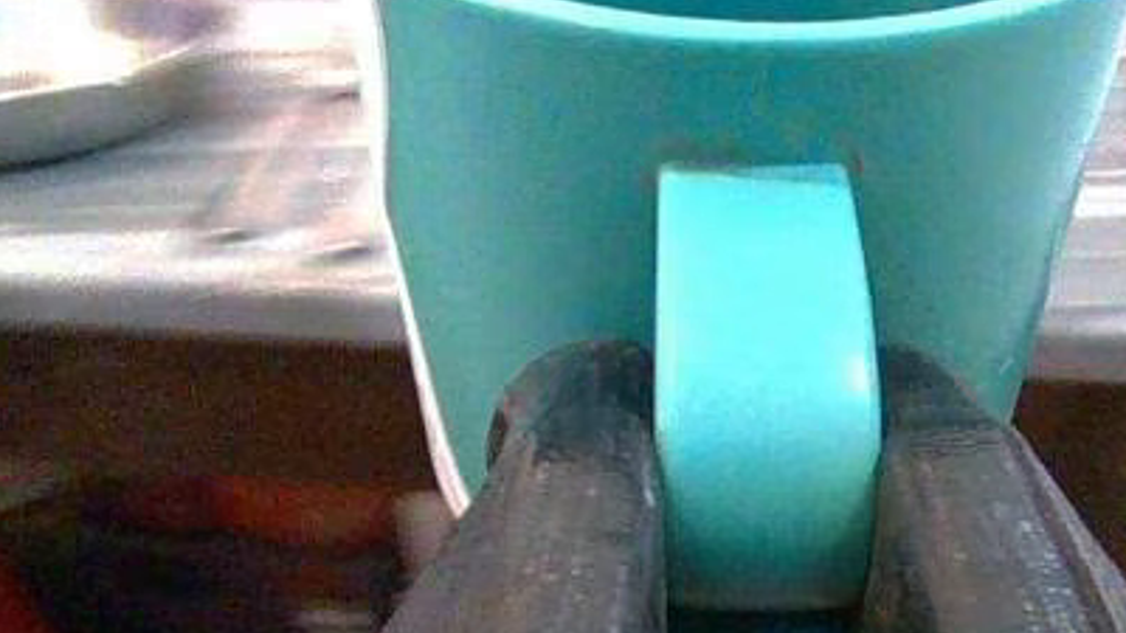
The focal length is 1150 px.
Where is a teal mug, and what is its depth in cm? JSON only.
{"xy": [750, 54], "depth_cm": 7.7}
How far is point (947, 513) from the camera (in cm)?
7.0
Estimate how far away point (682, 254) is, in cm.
7.9
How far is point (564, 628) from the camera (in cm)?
6.0
